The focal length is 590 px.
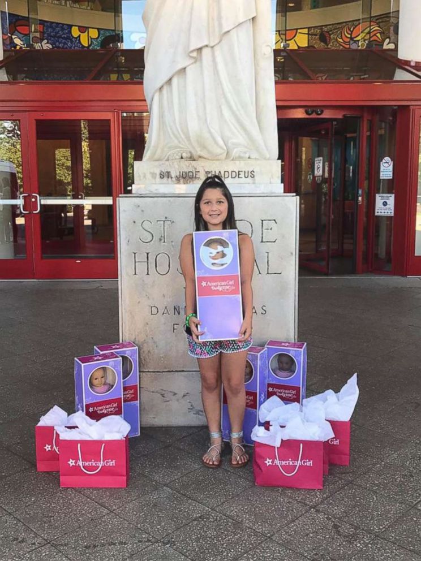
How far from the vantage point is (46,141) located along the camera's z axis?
8.54 meters

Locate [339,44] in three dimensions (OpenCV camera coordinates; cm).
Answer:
(204, -371, 934)

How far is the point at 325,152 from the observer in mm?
9344

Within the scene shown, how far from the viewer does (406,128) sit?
333 inches

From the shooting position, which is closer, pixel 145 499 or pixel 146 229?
pixel 145 499

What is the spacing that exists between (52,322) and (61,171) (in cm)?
315

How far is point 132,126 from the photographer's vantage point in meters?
8.52

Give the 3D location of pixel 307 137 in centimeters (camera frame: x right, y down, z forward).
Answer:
(159, -234, 970)

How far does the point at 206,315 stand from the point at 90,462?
0.93m

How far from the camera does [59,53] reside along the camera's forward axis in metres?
8.94

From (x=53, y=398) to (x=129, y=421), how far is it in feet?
3.05

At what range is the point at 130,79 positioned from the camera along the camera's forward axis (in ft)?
27.6

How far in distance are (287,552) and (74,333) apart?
394 centimetres

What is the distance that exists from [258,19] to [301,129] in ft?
20.0

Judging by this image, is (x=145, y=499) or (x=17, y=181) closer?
(x=145, y=499)

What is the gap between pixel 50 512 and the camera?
2770 millimetres

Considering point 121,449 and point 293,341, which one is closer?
point 121,449

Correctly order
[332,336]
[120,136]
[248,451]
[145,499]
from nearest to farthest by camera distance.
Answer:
[145,499] < [248,451] < [332,336] < [120,136]

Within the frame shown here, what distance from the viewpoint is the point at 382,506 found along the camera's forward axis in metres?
2.79

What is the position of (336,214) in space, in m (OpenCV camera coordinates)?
(2.09, -1.09, 9.82)

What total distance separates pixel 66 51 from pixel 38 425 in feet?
24.1

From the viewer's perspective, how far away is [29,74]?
8469mm

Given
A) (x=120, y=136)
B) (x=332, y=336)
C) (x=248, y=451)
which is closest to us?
(x=248, y=451)
